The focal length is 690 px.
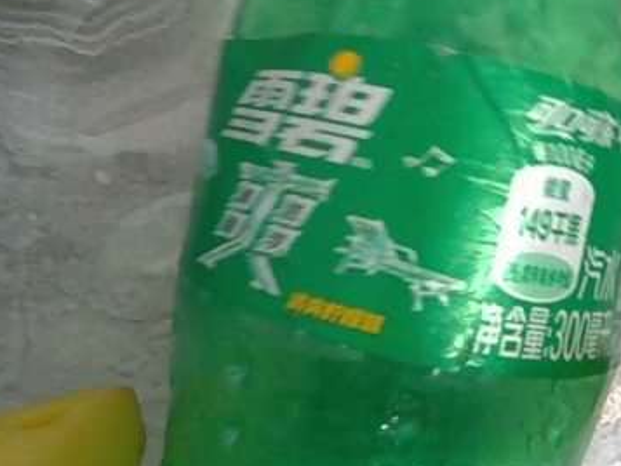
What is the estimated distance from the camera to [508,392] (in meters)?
0.07

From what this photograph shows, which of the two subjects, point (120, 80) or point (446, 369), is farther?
point (120, 80)

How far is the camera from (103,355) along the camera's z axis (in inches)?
5.29

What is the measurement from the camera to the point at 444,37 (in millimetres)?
66

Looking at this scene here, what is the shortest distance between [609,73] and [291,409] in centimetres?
5.0

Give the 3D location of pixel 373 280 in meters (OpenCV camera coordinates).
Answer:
(0.006, 0.005, 0.068)

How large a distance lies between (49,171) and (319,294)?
3.24 inches

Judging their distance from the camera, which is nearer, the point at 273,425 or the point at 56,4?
the point at 273,425

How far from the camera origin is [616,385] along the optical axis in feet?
0.42

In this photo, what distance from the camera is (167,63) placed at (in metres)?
0.13

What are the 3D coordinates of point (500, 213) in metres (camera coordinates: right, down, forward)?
(0.019, -0.002, 0.068)

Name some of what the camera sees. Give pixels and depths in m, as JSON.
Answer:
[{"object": "green Sprite bottle", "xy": [420, 239], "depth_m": 0.067}]

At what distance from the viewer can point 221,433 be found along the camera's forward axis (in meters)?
0.08

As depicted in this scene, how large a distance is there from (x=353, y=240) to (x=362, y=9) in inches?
0.93

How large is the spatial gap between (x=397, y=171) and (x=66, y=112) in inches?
3.38

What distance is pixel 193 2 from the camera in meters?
0.13

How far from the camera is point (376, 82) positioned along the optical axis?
66mm
